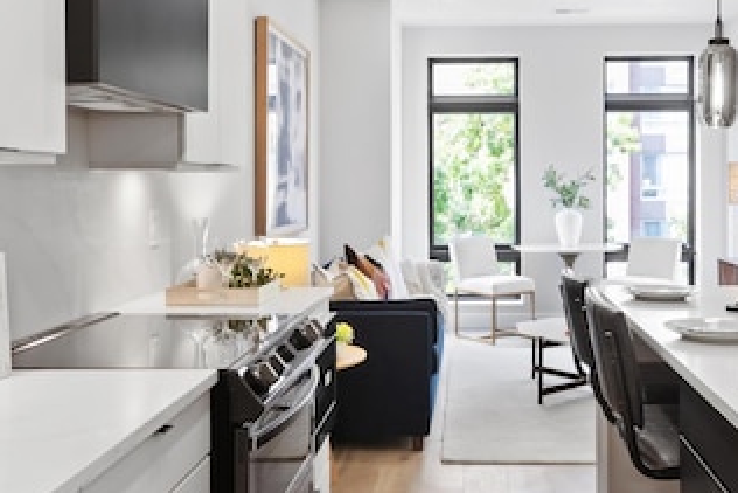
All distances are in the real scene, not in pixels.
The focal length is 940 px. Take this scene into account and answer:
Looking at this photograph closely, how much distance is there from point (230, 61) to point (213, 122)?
0.91 ft

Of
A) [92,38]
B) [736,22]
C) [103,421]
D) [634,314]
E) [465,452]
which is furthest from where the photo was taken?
[736,22]

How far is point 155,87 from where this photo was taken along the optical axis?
2.32 metres

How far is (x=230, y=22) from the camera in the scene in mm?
3187

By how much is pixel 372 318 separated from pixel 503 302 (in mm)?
4372

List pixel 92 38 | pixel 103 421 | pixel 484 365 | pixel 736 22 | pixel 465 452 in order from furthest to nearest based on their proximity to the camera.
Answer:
pixel 736 22 > pixel 484 365 > pixel 465 452 > pixel 92 38 > pixel 103 421

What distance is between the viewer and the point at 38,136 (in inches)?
73.7

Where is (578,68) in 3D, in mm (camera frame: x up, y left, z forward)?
(1645, -1941, 8635)

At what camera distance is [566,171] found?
866 centimetres

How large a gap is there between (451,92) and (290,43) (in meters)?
3.27

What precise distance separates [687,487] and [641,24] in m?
7.09

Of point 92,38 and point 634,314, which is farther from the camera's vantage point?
point 634,314

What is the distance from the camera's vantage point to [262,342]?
2.34 meters

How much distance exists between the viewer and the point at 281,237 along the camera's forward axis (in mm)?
5700

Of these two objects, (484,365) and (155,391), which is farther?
(484,365)

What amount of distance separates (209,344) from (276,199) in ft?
10.8

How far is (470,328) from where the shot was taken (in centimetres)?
853

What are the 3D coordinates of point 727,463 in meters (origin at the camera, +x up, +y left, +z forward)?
(-0.42, -0.69, 1.76)

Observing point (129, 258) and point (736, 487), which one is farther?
point (129, 258)

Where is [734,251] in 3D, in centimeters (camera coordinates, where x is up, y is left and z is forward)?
(-4, -322, 810)

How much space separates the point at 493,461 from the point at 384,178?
3300 millimetres

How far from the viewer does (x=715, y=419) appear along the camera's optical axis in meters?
1.86

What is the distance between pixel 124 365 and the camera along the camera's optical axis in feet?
6.65
